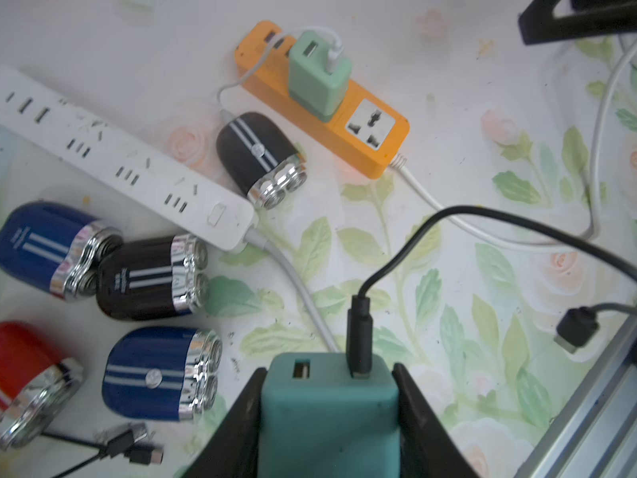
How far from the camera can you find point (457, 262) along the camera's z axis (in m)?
0.242

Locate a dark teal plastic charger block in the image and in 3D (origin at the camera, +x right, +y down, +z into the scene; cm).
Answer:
(329, 422), at (0.3, 4.7, 7.5)

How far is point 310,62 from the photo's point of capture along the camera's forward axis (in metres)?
0.177

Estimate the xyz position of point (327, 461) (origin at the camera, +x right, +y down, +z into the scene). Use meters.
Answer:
(0.003, 0.057, 0.075)

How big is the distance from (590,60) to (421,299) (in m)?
0.337

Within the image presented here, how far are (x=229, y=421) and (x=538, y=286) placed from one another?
0.288 m

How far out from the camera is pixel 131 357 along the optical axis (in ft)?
0.607

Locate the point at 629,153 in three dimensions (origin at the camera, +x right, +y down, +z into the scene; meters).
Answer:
(0.343, -0.088, 0.276)

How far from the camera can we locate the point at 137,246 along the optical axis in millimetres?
201

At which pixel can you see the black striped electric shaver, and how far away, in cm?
[260, 153], 21.0 cm

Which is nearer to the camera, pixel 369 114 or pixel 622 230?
pixel 369 114

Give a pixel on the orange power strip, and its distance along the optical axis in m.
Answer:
(331, 132), 0.222 m

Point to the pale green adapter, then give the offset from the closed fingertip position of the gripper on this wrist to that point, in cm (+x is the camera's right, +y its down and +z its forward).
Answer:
(316, 78), offset (-0.6, -15.0, 8.2)

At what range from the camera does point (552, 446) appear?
224mm

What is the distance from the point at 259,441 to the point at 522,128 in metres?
0.342

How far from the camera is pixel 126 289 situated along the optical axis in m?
0.190

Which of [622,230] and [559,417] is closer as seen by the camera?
[559,417]

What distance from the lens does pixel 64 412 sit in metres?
0.203

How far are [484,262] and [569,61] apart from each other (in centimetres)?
25.3

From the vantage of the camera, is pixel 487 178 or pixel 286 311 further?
pixel 487 178

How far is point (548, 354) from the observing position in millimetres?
236
